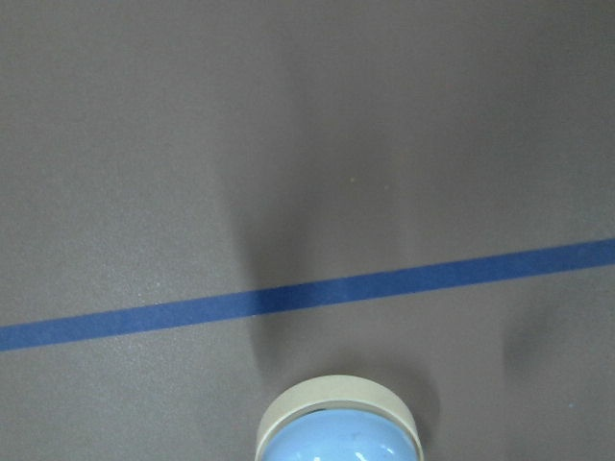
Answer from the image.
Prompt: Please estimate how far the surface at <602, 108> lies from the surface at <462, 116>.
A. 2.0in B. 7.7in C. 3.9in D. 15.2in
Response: A. 2.0in

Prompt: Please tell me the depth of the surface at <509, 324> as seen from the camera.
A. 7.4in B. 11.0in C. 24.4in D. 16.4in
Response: A. 7.4in

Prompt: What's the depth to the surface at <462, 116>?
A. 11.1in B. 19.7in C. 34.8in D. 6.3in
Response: D. 6.3in

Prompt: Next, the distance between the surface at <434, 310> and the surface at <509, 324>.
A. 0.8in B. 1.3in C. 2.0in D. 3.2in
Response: B. 1.3in

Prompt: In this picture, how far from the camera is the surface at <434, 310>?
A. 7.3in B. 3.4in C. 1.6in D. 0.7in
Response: A. 7.3in

